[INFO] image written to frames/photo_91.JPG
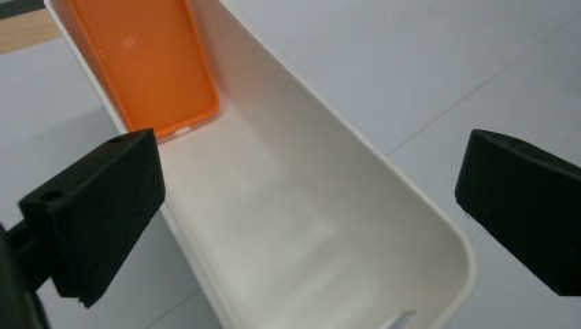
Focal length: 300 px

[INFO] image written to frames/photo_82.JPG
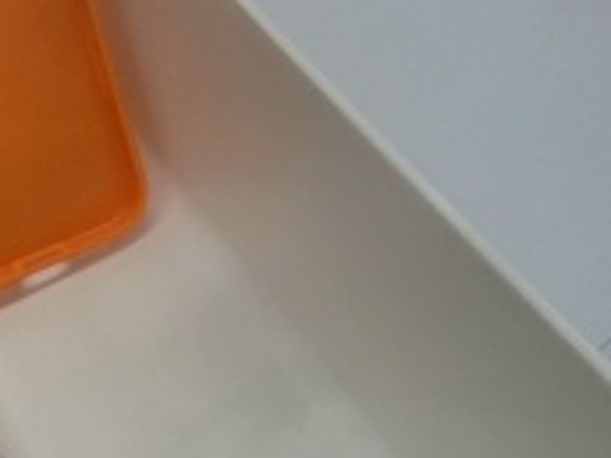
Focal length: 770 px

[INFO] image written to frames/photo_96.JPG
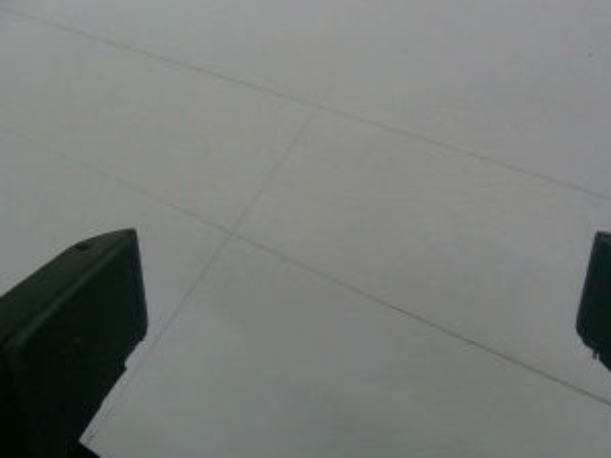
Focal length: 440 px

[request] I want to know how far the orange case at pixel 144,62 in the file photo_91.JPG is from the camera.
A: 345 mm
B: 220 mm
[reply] B: 220 mm
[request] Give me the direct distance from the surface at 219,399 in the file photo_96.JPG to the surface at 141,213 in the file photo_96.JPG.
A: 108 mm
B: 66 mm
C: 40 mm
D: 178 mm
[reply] A: 108 mm
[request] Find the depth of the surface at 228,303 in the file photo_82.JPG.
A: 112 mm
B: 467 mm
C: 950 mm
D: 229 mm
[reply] D: 229 mm
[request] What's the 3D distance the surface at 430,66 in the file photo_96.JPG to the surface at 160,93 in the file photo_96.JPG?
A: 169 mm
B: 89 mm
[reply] A: 169 mm
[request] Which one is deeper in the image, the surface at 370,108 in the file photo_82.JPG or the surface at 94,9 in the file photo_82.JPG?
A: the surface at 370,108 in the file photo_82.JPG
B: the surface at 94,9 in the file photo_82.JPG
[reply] A: the surface at 370,108 in the file photo_82.JPG
